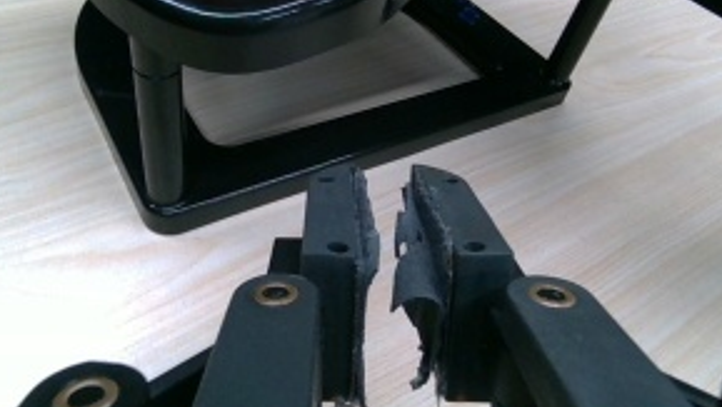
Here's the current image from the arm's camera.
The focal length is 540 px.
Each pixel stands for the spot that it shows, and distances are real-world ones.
Question: Measure how far the spot at pixel (x=380, y=136) and the spot at pixel (x=585, y=143) are from each other. Answer in a sentence.
Answer: I'd say 136 millimeters.

Question: Measure how far the spot at pixel (x=26, y=166) and the spot at pixel (x=323, y=210) are from each other. Answer in a sentence.
Answer: I'd say 200 millimeters.

Question: Measure how far the spot at pixel (x=650, y=373) and the spot at pixel (x=605, y=116) are from each other. Answer in a sentence.
Answer: I'd say 329 millimeters.

